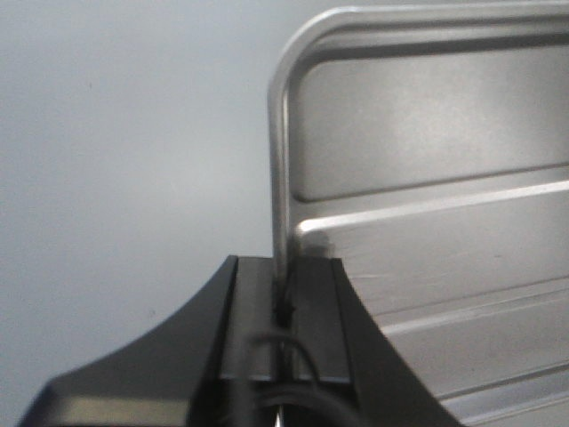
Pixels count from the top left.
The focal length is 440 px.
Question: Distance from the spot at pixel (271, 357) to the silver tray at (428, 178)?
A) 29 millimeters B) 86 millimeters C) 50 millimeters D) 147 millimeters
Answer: B

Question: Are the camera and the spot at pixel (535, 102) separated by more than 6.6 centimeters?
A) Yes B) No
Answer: A

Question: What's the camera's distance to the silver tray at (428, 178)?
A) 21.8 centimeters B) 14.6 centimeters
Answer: B

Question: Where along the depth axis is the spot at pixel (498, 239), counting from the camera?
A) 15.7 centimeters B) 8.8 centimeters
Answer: A

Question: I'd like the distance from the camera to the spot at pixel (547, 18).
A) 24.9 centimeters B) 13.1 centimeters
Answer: B

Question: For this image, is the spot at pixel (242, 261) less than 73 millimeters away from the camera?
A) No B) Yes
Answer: A

